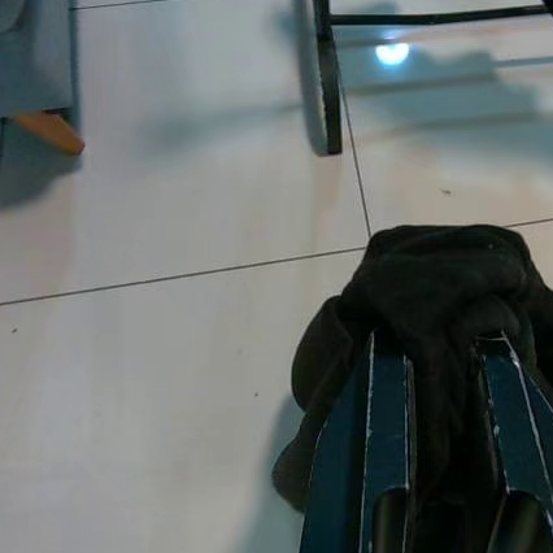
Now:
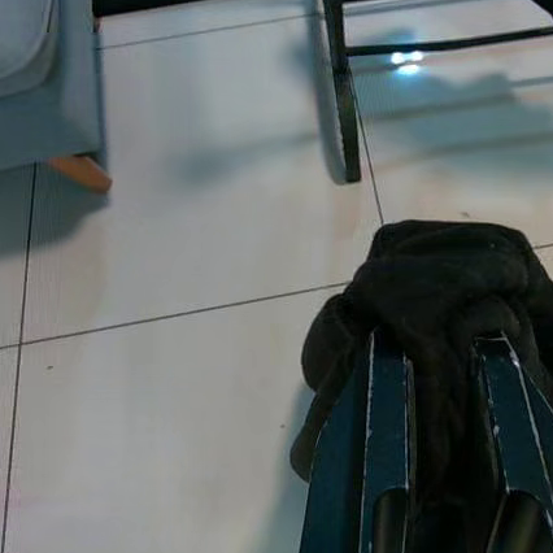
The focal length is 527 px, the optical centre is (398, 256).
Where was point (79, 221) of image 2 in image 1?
[49, 183]
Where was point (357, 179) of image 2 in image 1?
[338, 151]
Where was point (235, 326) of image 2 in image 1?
[209, 294]
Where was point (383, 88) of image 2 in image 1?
[367, 62]
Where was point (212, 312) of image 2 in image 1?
[185, 279]
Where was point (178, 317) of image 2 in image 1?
[150, 283]
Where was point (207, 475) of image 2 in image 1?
[175, 443]
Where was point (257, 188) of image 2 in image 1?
[236, 157]
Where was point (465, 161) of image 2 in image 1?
[447, 138]
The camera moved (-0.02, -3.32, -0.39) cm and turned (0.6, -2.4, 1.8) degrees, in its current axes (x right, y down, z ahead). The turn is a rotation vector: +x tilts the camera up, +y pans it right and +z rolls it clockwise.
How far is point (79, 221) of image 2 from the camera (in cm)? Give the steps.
Match in image 1: (49, 183)
Lens distortion: small
Corrected for the turn = (49, 183) rotated by (-0.6, 2.4, -1.8) degrees = (78, 201)
Parallax in y = 201 - 221 = -20 px
Pixels from centre = 201 - 256 = -55 px
Depth = (focal length * move down - pixels from centre * move ahead) / parallax = (527 * (-3.32) - (-55) * (-0.39)) / (-20) = (-1749.64 - 21.45) / (-20) = -1771.09 / (-20) = 88.6 cm
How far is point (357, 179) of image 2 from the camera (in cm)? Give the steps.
Match in image 1: (338, 151)
Lens distortion: small
Corrected for the turn = (338, 151) rotated by (-0.6, 2.4, -1.8) degrees = (357, 159)
Parallax in y = 159 - 179 = -20 px
Pixels from centre = 159 - 256 = -97 px
Depth = (focal length * move down - pixels from centre * move ahead) / parallax = (527 * (-3.32) - (-97) * (-0.39)) / (-20) = (-1749.64 - 37.83) / (-20) = -1787.47 / (-20) = 89.4 cm
